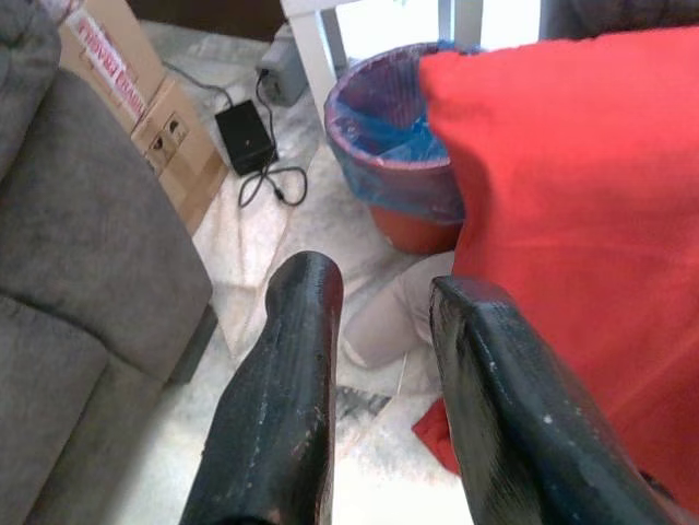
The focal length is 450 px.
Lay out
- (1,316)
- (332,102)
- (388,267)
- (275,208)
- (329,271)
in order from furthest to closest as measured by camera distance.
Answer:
(275,208) → (388,267) → (332,102) → (1,316) → (329,271)

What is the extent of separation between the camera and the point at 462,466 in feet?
0.259

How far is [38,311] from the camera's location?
1.452ft

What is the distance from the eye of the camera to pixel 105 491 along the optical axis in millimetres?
569

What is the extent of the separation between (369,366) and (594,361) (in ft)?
1.326

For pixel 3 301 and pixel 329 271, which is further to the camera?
pixel 3 301

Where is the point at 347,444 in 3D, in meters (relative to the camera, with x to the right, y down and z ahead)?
(-0.007, 0.263, 0.636)

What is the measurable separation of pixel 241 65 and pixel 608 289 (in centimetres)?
112.1

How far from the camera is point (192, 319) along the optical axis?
0.666 metres

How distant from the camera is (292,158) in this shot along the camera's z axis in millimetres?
946

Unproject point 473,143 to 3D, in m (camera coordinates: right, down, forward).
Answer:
(0.076, -0.073, 0.278)

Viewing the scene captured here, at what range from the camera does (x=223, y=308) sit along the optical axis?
781 millimetres

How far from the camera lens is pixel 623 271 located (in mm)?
268

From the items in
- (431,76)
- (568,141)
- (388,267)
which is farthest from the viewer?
(388,267)

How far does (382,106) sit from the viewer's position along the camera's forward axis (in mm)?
701

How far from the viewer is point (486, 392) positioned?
0.063 meters

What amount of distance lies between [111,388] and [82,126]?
1.012 feet

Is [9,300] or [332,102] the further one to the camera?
[332,102]

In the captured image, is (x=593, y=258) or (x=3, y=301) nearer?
(x=593, y=258)

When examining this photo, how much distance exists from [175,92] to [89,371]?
1.706ft

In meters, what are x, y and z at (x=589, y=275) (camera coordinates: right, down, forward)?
(0.150, 0.009, 0.280)

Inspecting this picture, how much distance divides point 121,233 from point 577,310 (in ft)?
1.568
